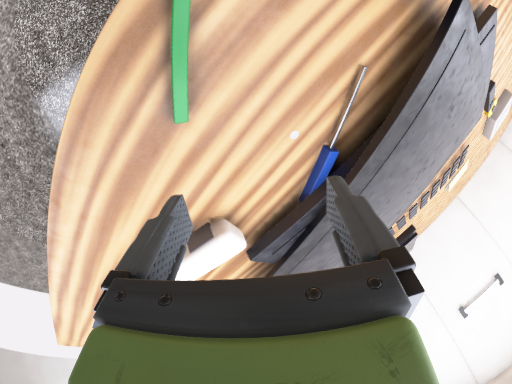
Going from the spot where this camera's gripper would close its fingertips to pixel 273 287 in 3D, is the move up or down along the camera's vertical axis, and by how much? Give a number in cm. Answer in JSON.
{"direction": "down", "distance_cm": 1.9}

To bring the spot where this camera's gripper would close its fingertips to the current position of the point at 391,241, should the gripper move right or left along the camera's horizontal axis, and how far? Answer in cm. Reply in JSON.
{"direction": "right", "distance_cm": 5.5}

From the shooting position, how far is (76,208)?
0.284 m

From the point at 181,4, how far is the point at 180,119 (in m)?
0.132

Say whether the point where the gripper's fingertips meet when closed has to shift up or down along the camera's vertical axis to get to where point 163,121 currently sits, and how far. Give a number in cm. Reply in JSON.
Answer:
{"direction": "up", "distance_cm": 9.6}

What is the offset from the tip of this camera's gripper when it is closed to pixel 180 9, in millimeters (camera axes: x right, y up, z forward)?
(-73, 185, 13)

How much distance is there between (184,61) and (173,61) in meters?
0.012

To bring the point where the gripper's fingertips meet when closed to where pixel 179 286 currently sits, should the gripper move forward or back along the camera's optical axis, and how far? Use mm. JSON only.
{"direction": "back", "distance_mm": 88}

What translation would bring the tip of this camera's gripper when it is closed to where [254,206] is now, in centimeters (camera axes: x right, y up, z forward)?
(-0.3, -2.0, 29.7)

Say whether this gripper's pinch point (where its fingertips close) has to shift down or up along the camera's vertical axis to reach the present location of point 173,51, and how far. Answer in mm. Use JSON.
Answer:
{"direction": "up", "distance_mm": 151}

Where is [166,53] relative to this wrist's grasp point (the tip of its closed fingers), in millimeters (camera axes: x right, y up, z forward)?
(-97, 159, 54)

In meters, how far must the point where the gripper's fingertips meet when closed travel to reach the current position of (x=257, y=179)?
0.250

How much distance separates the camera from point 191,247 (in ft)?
1.355

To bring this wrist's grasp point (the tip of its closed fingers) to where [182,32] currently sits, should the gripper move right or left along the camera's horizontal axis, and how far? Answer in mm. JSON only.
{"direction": "left", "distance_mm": 73}

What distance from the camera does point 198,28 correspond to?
0.659 feet

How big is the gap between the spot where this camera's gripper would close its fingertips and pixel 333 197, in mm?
52

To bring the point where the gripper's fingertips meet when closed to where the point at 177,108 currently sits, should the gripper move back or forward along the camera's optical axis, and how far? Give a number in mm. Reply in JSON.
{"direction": "forward", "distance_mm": 88}

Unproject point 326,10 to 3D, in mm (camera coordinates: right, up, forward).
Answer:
(93, 239, 228)

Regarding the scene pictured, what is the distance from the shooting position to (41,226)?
39.97 inches
